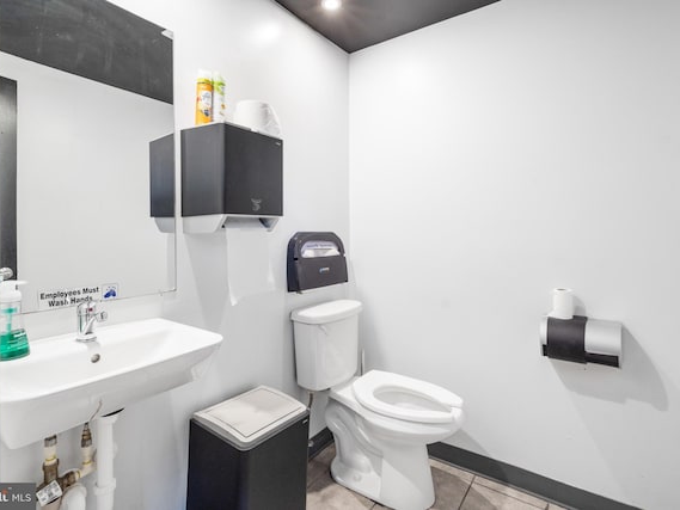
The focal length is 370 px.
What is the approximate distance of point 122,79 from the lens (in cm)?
123

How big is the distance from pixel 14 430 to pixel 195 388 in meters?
0.70

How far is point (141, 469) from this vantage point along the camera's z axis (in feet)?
4.14

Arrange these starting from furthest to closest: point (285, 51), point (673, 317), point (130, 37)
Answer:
point (285, 51) → point (673, 317) → point (130, 37)

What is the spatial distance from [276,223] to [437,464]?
5.04 ft

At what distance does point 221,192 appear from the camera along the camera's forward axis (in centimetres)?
129

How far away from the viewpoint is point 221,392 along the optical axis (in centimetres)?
152

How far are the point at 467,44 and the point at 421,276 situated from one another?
1225mm

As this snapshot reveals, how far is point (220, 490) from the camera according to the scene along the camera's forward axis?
49.5 inches

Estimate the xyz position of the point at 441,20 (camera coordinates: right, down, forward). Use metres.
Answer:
(0.54, -1.24, 1.96)

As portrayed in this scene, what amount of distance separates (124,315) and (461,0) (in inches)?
79.2

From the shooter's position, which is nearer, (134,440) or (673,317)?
(134,440)

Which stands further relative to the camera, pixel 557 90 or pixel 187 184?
pixel 557 90

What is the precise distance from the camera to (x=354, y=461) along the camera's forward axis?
1.83 metres

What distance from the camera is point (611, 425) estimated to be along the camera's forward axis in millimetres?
1588

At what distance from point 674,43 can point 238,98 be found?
1.75 meters

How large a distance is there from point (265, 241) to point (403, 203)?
90 centimetres

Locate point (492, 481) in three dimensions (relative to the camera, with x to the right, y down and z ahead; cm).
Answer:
(76, 113, 185)

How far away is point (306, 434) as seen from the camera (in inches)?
56.4

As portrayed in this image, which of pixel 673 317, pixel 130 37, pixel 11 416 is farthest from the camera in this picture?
pixel 673 317

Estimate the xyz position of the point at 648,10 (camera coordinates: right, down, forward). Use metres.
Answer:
(1.23, -0.98, 1.49)

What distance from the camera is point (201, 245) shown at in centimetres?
142

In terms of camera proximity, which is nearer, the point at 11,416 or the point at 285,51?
the point at 11,416
